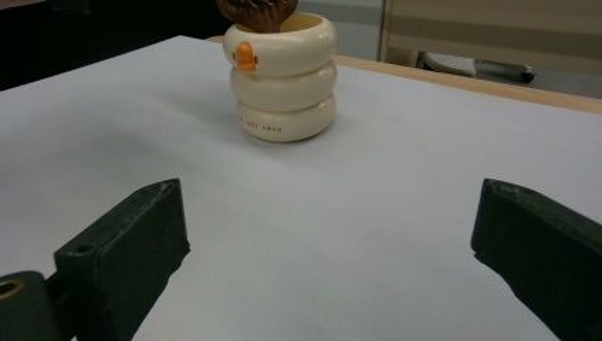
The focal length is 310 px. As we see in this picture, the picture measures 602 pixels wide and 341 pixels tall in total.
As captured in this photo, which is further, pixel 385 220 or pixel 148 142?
pixel 148 142

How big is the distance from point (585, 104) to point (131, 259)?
1.603 feet

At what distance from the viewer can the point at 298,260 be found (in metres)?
0.195

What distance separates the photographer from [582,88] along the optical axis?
161.2cm

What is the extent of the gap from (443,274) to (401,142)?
0.142m

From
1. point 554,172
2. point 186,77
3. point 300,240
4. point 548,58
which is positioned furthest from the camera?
point 548,58

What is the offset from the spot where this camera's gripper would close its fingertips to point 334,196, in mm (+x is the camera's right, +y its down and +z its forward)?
(17, 14, 127)

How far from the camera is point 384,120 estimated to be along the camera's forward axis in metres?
0.328

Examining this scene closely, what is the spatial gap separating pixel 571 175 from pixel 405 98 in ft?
0.578

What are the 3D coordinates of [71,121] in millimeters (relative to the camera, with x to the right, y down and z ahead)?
(-268, -57, 358)

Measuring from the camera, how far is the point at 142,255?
6.9 cm

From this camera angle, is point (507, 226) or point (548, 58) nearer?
point (507, 226)

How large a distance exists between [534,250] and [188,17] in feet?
3.910

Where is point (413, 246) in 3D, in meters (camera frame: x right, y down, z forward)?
(0.073, 0.049, 0.199)

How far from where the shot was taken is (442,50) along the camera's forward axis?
4.397 feet

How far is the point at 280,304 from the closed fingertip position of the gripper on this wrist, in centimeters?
9.3

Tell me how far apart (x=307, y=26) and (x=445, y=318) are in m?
0.257

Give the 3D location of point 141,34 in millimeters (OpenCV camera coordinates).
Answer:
(-484, -411, 932)

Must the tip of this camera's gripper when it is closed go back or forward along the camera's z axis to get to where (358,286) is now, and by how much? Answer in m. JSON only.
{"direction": "forward", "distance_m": 0.067}

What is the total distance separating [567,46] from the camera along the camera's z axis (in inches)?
43.12

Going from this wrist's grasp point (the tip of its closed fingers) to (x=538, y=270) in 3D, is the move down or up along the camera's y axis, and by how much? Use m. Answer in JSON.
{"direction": "down", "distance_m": 0.017}

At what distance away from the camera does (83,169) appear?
0.282 metres

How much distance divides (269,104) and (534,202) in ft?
0.734

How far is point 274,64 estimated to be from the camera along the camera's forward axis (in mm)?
248

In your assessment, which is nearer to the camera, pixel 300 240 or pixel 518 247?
pixel 518 247

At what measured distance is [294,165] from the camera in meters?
0.273

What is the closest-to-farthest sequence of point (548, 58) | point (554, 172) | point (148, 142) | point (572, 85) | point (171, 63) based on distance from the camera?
point (554, 172), point (148, 142), point (171, 63), point (548, 58), point (572, 85)
